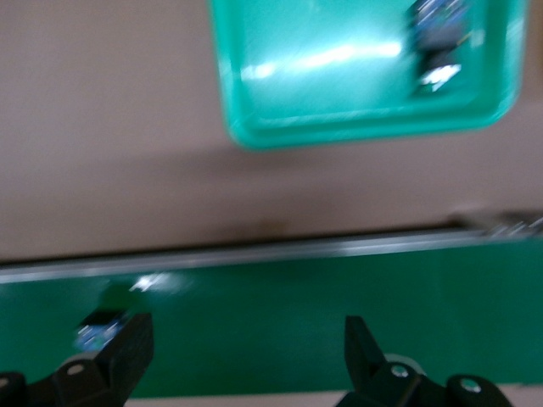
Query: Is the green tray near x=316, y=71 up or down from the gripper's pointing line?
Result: Up
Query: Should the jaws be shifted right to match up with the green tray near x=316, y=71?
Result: Yep
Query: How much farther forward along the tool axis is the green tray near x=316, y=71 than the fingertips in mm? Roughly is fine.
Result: 162 mm
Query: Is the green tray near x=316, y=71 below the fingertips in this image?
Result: Nope
